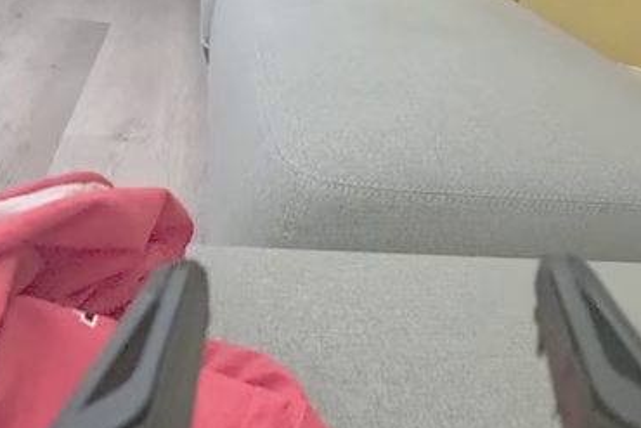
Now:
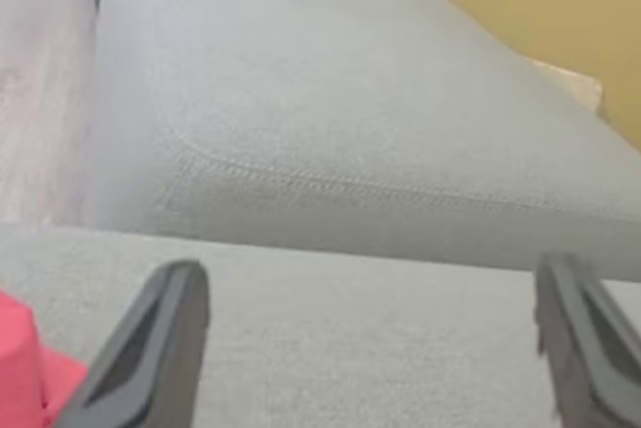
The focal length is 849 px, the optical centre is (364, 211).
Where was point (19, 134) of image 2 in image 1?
[144, 178]
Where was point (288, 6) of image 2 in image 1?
[383, 36]
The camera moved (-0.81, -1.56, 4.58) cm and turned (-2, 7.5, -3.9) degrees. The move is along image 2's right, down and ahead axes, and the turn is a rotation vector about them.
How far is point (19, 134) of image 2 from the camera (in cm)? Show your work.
Same point in image 1: (144, 178)
Lens distortion: small
Without the rotation = (144, 178) rotated by (2, -7.5, 3.9) degrees = (24, 127)
Parallax in y = 127 - 134 = -7 px, too small to triangulate
Depth by eye: about 132.9 cm
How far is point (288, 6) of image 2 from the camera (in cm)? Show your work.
Same point in image 1: (383, 36)
Lens distortion: small
Without the rotation = (383, 36) rotated by (2, -7.5, 3.9) degrees = (284, 2)
Parallax in x = 284 - 288 = -4 px, too small to triangulate
Depth by eye: about 98.2 cm
